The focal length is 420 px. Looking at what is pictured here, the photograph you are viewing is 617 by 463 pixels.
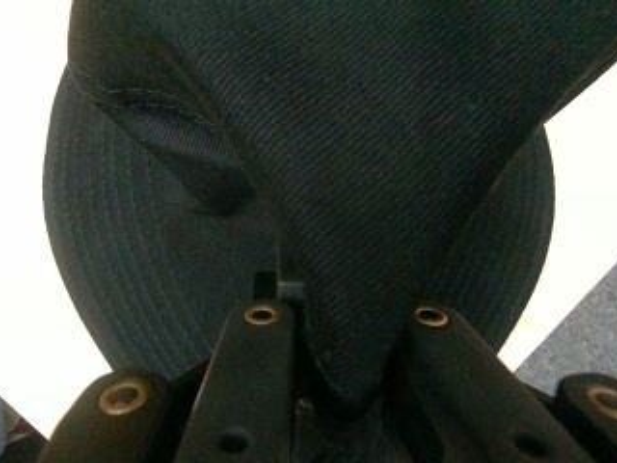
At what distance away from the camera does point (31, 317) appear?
0.233m

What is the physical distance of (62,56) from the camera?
23.3cm

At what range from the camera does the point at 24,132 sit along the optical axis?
23.1 cm

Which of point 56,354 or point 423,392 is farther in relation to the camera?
point 56,354

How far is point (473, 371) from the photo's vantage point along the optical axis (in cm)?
6.5

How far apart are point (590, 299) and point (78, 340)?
1049 millimetres

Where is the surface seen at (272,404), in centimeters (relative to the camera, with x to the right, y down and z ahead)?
(-0.5, 2.3, 5.7)

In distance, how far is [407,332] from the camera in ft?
0.251

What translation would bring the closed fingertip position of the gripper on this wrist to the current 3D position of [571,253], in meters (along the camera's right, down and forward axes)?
(0.157, 0.007, 0.151)

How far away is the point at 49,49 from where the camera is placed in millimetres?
232

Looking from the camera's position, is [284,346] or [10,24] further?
[10,24]

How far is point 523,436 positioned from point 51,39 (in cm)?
28.6

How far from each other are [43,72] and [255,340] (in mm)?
244

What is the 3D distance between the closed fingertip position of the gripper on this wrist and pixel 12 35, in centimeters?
24.1

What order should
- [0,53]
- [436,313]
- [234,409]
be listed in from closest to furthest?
[234,409] < [436,313] < [0,53]

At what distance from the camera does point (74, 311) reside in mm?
235

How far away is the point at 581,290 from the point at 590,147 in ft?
0.284

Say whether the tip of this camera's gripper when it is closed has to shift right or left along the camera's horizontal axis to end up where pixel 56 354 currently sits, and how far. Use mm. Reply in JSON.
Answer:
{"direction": "left", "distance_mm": 148}

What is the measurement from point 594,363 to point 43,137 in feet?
3.734

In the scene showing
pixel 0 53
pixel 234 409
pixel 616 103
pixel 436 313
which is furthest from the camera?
pixel 616 103

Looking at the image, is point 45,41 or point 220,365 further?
point 45,41

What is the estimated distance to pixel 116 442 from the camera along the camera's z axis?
1.93 inches

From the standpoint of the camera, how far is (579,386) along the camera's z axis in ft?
0.206

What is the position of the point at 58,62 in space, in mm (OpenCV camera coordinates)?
(-146, -98, 233)

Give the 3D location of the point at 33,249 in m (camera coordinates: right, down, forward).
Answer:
(-0.160, 0.011, 0.233)

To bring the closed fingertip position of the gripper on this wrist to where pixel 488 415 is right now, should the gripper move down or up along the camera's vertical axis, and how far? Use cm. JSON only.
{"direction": "down", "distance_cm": 1.8}
